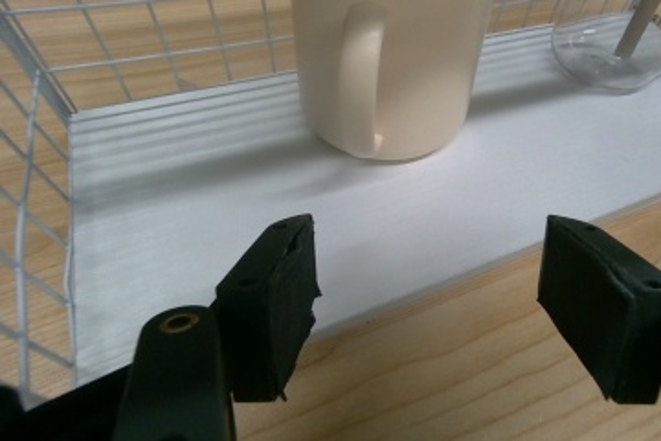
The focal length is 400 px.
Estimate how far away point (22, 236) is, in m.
0.13
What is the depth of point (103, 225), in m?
0.16
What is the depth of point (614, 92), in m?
0.24
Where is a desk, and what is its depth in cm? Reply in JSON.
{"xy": [643, 228], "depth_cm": 20.1}
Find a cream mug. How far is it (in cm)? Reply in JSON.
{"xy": [390, 74], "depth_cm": 14.8}
